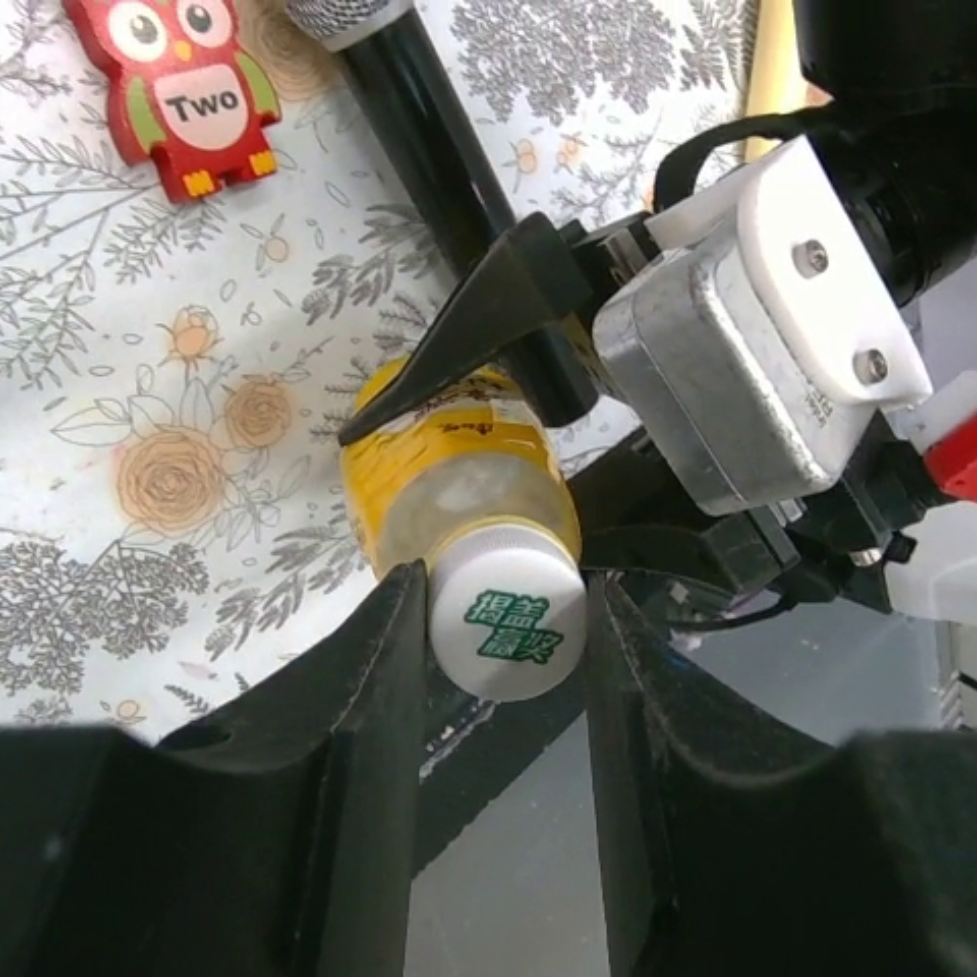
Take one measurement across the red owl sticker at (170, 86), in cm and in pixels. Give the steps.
Real size: about 5.1 cm
Edges: (109, 109), (250, 56)
Apparent size = sqrt((250 - 109)^2 + (109 - 56)^2) = 151 px
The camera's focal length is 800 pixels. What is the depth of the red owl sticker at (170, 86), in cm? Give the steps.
Depth = focal length * real size / apparent size = 800 * 5.1 / 151 = 27.0 cm
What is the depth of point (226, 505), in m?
0.317
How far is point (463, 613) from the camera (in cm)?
13.6
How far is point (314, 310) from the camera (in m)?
0.324
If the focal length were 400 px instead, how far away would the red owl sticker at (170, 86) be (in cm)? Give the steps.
Depth = focal length * real size / apparent size = 400 * 5.1 / 151 = 13.5 cm
